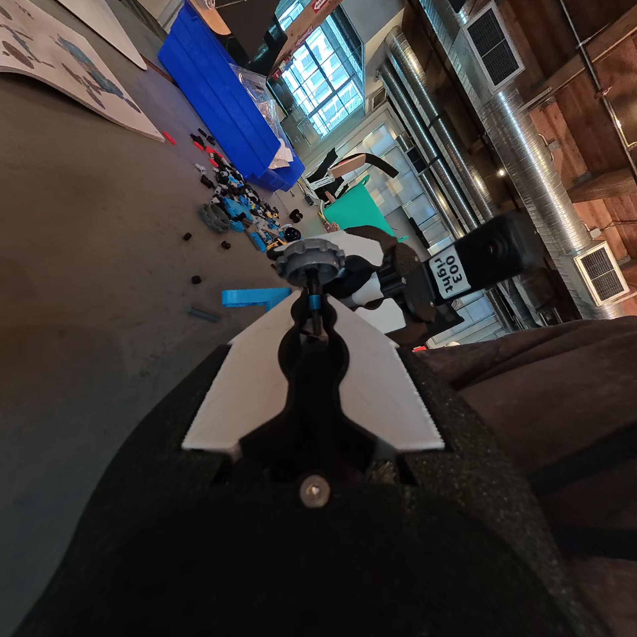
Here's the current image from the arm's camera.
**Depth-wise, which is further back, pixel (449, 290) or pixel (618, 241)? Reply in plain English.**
The farther one is pixel (618, 241).

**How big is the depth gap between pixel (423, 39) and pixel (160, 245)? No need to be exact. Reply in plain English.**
My estimate is 389 cm.

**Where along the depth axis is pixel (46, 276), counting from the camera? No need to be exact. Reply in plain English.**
About 14 cm.

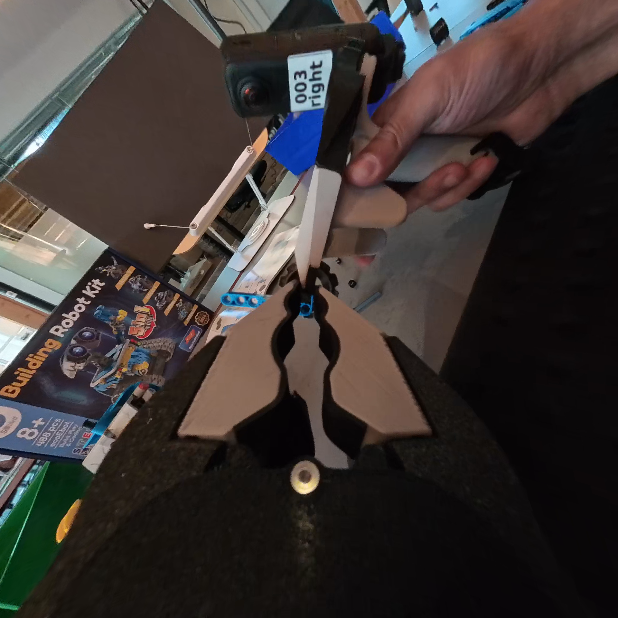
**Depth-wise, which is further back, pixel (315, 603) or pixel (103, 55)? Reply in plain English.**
The farther one is pixel (103, 55).

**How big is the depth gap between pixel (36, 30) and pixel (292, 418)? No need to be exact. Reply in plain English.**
My estimate is 241 cm.

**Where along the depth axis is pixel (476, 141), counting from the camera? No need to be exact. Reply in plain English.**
About 17 cm.

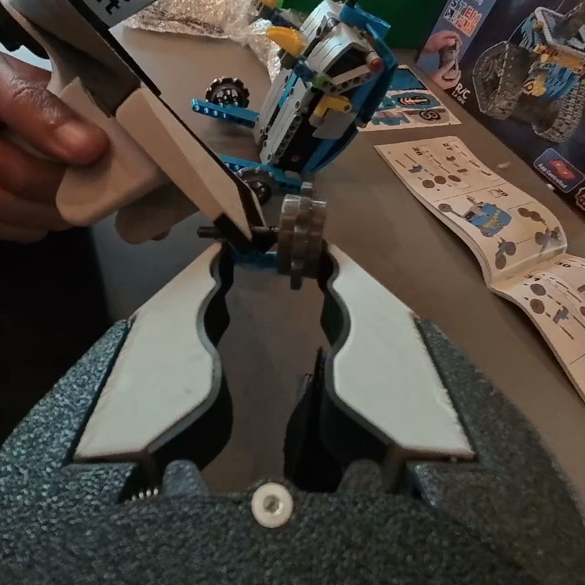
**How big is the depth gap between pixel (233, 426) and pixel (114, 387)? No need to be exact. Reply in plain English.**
My estimate is 12 cm.

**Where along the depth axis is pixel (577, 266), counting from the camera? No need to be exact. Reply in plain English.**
About 35 cm.

